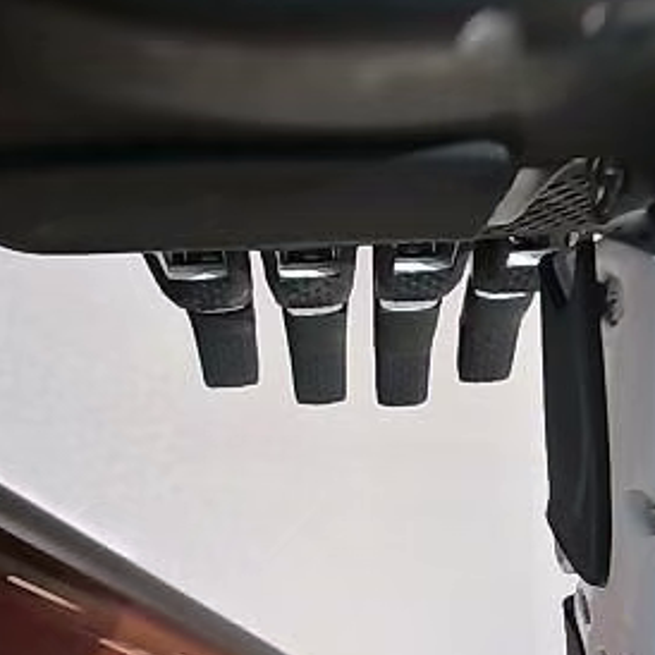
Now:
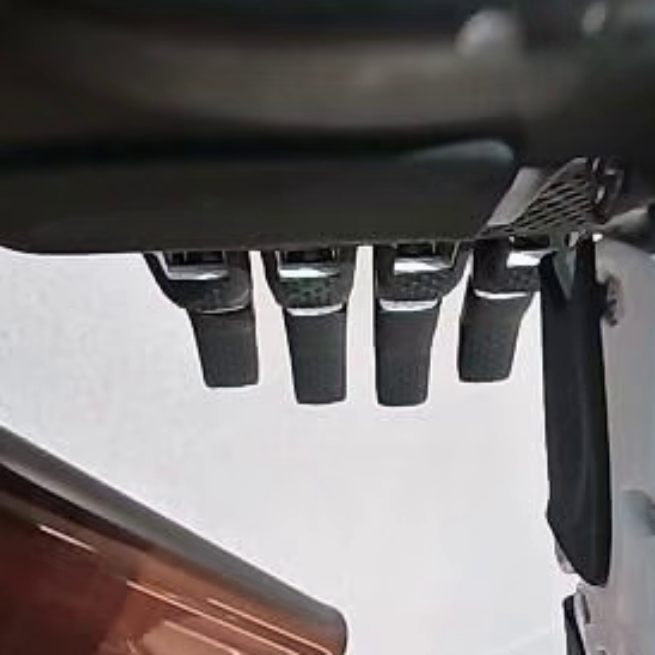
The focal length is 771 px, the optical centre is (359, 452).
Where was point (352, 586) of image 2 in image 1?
[335, 641]
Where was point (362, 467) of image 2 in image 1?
[350, 519]
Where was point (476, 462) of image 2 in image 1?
[465, 518]
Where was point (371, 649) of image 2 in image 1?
out of view
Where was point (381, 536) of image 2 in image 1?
[366, 590]
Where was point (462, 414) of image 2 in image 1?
[453, 469]
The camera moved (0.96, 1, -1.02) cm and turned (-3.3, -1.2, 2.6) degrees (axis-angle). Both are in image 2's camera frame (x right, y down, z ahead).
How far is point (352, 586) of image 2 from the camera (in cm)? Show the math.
Same point in image 1: (335, 641)
Lens distortion: small
Corrected for the turn = (335, 641) rotated by (3.3, 1.2, -2.6) degrees = (359, 595)
Parallax in y = 595 - 586 = 9 px, too small to triangulate
Depth by eye: about 101.9 cm
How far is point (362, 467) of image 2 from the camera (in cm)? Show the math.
Same point in image 1: (350, 519)
Lens distortion: small
Corrected for the turn = (350, 519) rotated by (3.3, 1.2, -2.6) degrees = (368, 474)
Parallax in y = 474 - 467 = 7 px, too small to triangulate
Depth by eye: about 103.4 cm
